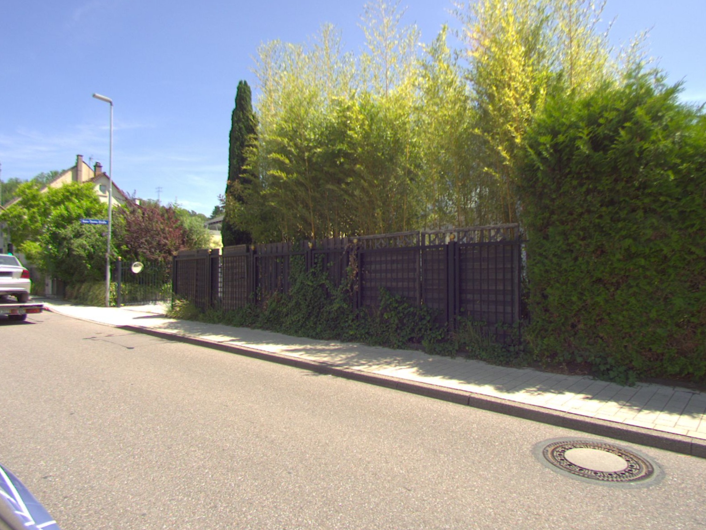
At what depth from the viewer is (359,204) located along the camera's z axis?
8.73 meters

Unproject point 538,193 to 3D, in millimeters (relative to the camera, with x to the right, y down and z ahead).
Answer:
(2597, -973, 6201)

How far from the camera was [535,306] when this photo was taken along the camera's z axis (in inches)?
244

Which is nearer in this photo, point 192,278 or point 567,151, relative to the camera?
point 567,151

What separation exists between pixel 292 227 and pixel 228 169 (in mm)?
4248

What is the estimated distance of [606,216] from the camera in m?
5.45

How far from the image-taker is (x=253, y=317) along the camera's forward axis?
36.1 feet

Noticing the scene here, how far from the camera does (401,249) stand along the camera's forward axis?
26.2 feet

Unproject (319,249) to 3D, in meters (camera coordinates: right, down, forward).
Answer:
(-0.71, -0.31, 9.55)

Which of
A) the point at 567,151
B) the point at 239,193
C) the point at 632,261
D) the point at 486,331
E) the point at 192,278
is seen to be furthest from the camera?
the point at 192,278

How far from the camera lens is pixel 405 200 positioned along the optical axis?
27.7ft

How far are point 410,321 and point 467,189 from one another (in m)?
2.39

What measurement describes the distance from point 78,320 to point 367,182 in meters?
11.4

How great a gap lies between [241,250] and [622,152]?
8.88 metres

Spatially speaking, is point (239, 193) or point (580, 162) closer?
point (580, 162)

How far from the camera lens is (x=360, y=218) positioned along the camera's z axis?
8895mm

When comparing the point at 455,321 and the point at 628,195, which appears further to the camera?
the point at 455,321

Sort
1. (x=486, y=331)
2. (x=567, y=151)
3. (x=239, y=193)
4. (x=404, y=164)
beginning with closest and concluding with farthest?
1. (x=567, y=151)
2. (x=486, y=331)
3. (x=404, y=164)
4. (x=239, y=193)

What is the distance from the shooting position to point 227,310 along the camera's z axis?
39.5 feet

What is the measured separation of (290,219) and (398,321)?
398 centimetres

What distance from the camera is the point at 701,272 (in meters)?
4.89

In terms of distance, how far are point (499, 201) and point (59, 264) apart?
21.1m

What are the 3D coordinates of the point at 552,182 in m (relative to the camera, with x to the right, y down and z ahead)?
(2.64, -1.06, 5.85)
